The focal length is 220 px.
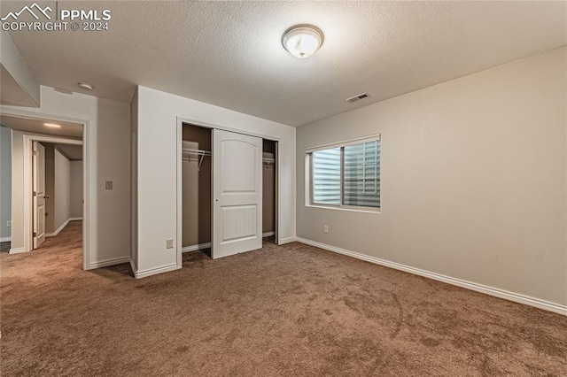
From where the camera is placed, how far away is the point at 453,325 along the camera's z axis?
1809 mm

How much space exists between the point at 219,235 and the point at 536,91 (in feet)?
13.2

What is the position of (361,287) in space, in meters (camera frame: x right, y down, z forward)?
(0.87, 1.10, 2.50)

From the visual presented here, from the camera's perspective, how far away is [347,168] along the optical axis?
3.90 metres

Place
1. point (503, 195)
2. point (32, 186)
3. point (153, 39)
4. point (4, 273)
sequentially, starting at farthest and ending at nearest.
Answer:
point (32, 186) > point (4, 273) > point (503, 195) > point (153, 39)

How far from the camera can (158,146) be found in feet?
9.45

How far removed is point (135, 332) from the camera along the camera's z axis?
1716 millimetres

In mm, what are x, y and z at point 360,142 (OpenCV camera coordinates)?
(1203, -716, 3525)

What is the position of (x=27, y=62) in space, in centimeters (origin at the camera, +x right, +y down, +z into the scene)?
(-251, -124, 220)

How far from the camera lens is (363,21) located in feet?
5.47

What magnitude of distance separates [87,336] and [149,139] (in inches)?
81.8

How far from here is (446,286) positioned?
2510mm

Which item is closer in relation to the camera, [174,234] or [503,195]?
[503,195]

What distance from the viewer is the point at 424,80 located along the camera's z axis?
2590 millimetres

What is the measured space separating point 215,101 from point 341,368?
328 centimetres

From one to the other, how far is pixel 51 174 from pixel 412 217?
23.3 ft

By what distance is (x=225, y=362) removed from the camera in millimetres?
1423

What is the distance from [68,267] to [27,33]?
9.16ft

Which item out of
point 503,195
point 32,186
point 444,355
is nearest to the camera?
point 444,355

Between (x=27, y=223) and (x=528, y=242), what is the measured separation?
265 inches

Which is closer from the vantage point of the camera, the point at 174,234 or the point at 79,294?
the point at 79,294

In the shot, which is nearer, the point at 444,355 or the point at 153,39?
the point at 444,355

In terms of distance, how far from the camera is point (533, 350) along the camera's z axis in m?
1.53
